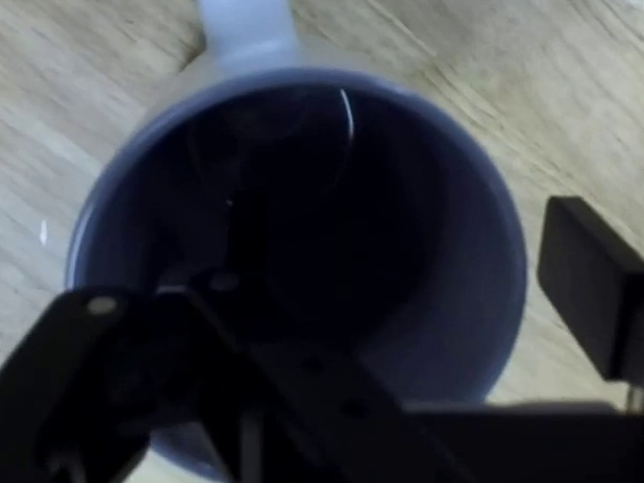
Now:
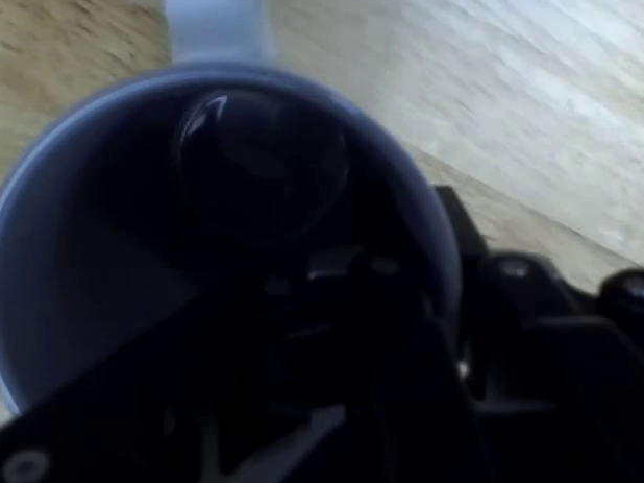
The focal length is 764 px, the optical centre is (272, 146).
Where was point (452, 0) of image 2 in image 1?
out of view
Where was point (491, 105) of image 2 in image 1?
out of view
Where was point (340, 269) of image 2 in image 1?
on the gripper
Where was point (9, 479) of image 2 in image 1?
on the gripper
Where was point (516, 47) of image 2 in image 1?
out of view
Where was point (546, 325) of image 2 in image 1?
on the gripper
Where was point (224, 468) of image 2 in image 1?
on the gripper
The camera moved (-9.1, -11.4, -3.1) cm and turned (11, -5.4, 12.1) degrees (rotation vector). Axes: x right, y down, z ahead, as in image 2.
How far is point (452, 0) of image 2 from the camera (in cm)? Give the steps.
Match in image 1: out of view, so can't triangulate
Depth by eye ≈ 27.3 cm
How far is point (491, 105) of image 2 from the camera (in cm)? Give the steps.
Match in image 1: out of view, so can't triangulate
Depth by eye ≈ 27.6 cm
